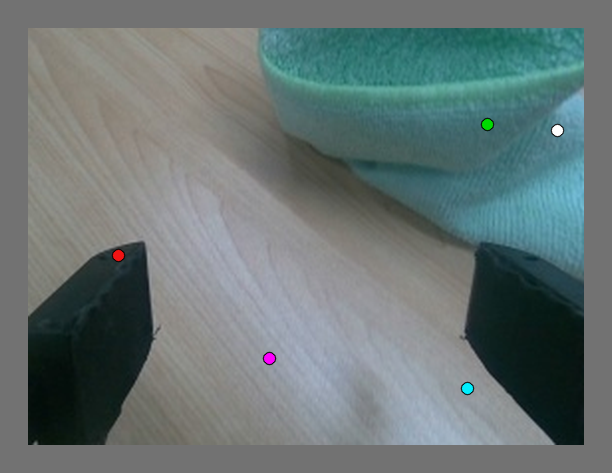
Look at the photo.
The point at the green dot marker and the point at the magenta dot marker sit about 11.2 cm from each other.
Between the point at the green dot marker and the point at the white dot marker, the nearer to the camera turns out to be the point at the green dot marker.
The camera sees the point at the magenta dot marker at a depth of 16.3 cm.
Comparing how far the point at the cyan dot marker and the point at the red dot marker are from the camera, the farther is the point at the cyan dot marker.
